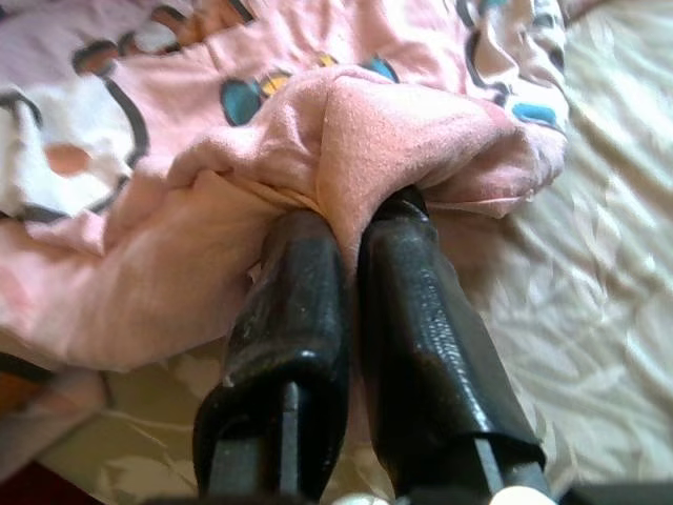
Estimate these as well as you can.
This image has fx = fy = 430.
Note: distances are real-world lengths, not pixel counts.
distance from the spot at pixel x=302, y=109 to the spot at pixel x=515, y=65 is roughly 299 millimeters
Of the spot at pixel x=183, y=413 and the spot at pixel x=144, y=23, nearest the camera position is the spot at pixel x=183, y=413.
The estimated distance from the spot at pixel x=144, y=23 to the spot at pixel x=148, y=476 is 424 millimeters.
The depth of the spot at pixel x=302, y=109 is 89 millimeters.
